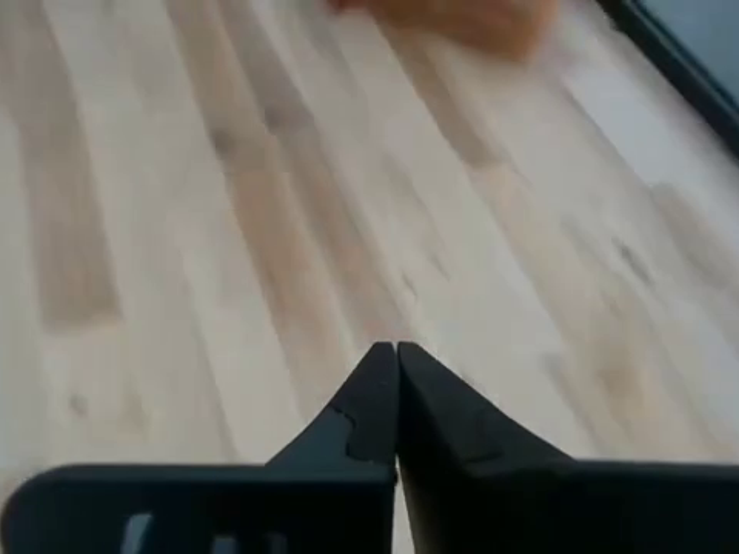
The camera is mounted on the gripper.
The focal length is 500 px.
What's the depth to the spot at 362,99? Reply in plain English. Answer: 43.3 centimeters, roughly.
What is the distance between the camera and the spot at 448,297? Reply in plain English. Answer: The camera is 35.2 centimeters from the spot at 448,297.
distance camera the spot at 322,68
Reply in plain English. Answer: It's roughly 44.7 centimeters from the lens.
the spot at 541,23 or the spot at 576,454 nearer to camera
Reply in plain English. Answer: Closer: the spot at 576,454
how far the spot at 576,454 from the spot at 448,297
Reply in plain English. Answer: My estimate is 12.5 centimeters.
How far away from the viewer does the spot at 585,316 sit? Reply in plain English. Answer: About 35.7 centimeters from the camera.
Is the gap between the camera and the spot at 701,279 smaller than 20 centimeters? Answer: no
